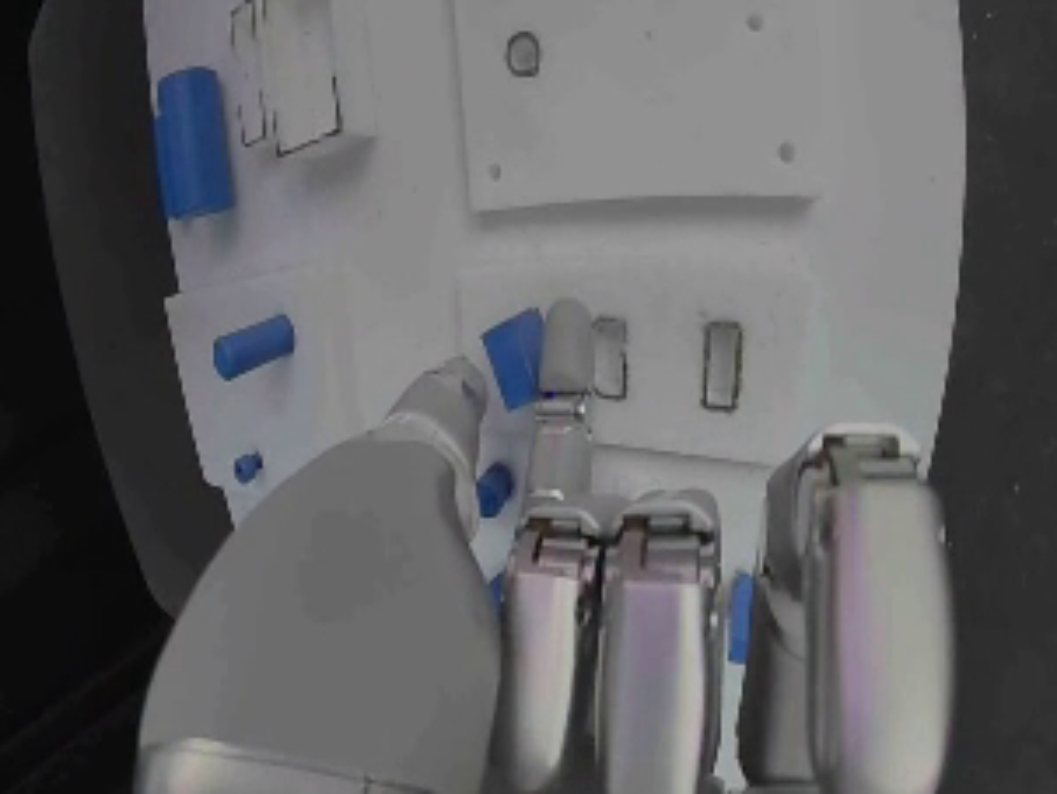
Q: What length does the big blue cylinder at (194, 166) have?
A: 59 millimeters, roughly.
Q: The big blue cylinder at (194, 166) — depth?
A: The camera is 192 millimeters from the big blue cylinder at (194, 166).
